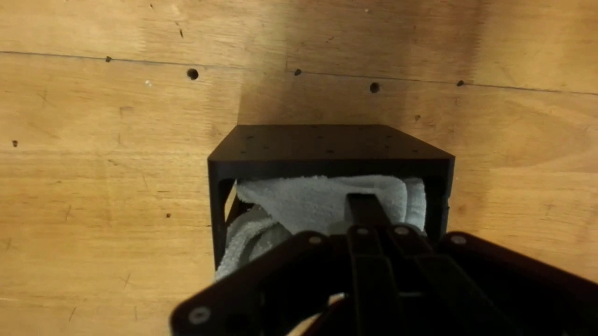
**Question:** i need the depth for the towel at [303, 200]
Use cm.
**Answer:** approximately 18cm

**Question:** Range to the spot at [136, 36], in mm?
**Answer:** approximately 284mm

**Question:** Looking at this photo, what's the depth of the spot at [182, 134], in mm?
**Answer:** approximately 308mm

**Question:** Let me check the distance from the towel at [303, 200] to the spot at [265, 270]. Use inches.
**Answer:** approximately 3in

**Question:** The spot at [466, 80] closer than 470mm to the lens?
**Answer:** yep

